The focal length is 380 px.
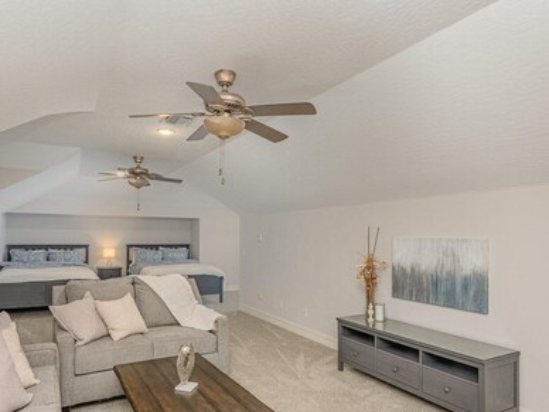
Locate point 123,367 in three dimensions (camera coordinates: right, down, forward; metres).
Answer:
(-1.13, 1.21, 2.62)

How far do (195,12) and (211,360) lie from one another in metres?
2.93

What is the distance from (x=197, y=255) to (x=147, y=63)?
6.07 metres

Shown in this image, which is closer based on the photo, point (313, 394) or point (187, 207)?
point (313, 394)

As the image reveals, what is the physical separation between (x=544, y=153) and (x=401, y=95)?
1.01 metres

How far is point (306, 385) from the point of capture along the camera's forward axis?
3471mm

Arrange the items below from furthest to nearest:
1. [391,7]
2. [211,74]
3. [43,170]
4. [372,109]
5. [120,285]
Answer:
1. [43,170]
2. [120,285]
3. [372,109]
4. [211,74]
5. [391,7]

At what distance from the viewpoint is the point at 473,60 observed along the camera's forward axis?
2312mm

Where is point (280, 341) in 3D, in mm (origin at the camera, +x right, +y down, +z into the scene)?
(60, 1807, 4883)

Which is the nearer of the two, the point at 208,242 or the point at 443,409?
the point at 443,409

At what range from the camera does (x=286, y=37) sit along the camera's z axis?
2.14m

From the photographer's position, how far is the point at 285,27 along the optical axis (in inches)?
80.1

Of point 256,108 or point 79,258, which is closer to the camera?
point 256,108

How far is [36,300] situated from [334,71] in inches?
228

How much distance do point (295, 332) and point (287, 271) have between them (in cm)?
91

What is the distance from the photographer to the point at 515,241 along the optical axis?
3.16 meters

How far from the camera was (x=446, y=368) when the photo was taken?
3119 mm

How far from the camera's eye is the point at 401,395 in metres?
3.35

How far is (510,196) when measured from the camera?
323 centimetres

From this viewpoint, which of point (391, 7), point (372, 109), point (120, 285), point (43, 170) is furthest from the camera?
point (43, 170)

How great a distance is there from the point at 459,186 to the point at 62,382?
145 inches

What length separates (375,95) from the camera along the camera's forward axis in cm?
287

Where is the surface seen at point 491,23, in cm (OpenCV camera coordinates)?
(106, -89, 208)
